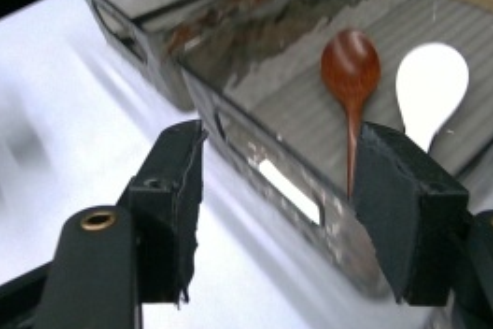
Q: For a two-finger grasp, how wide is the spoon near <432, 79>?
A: 0.043 m.
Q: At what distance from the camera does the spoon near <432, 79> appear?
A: 0.260 m.
